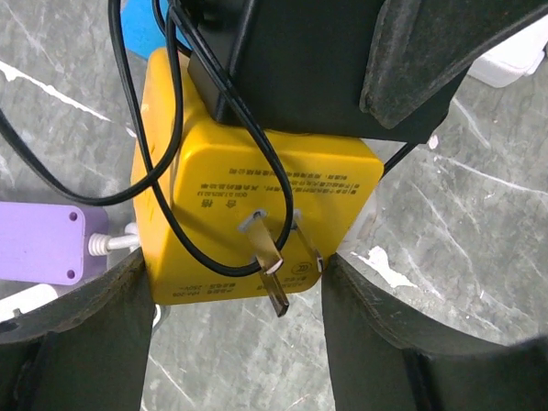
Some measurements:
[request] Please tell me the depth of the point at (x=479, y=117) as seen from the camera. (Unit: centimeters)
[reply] Maybe 24.6 cm.
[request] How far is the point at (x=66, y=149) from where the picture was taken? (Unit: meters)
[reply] Looks like 0.273 m.
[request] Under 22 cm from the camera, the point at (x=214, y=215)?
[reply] yes
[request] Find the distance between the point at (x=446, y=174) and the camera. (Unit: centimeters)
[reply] 24.8 cm, roughly.
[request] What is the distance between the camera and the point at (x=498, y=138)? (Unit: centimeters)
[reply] 24.5 cm.
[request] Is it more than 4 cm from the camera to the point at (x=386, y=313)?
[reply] yes
